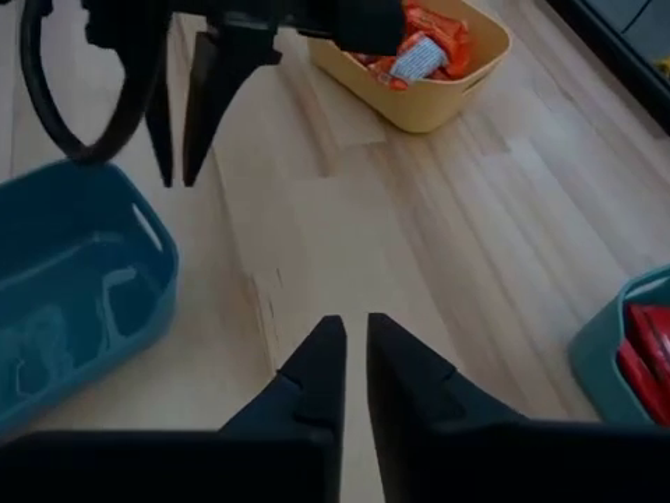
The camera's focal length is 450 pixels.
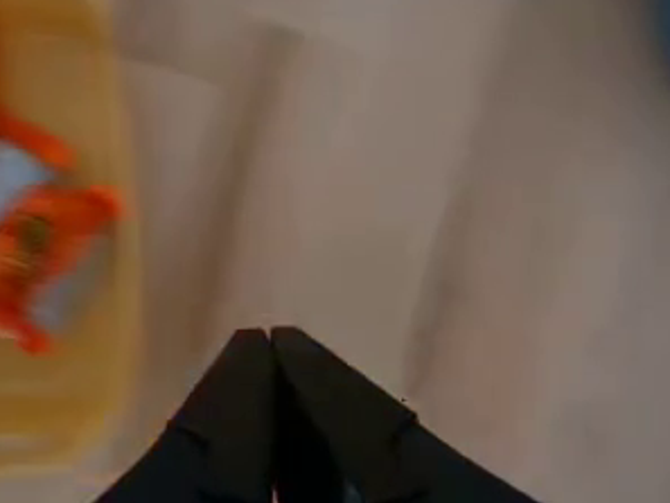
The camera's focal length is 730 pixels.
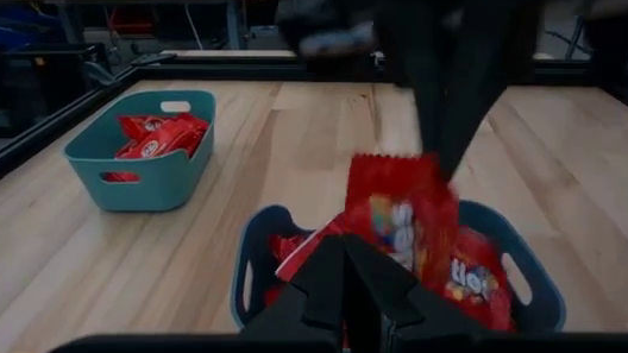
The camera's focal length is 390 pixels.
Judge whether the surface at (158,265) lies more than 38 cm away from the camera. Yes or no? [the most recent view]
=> no
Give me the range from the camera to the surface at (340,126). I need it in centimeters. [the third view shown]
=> 47.5 cm
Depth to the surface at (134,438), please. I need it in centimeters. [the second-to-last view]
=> 26.0 cm
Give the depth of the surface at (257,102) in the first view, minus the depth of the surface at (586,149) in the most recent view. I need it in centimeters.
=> -6.6 cm
